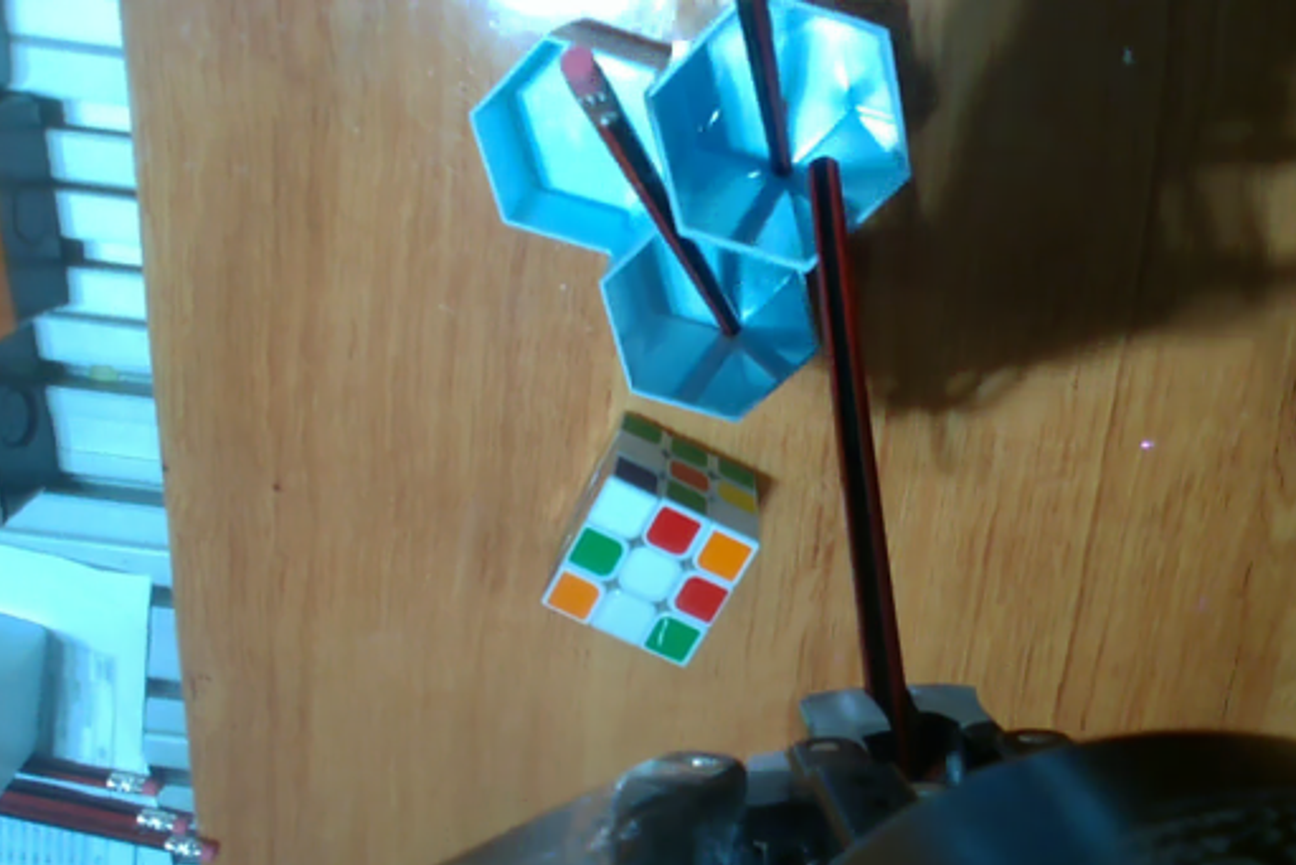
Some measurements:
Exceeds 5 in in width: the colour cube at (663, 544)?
no

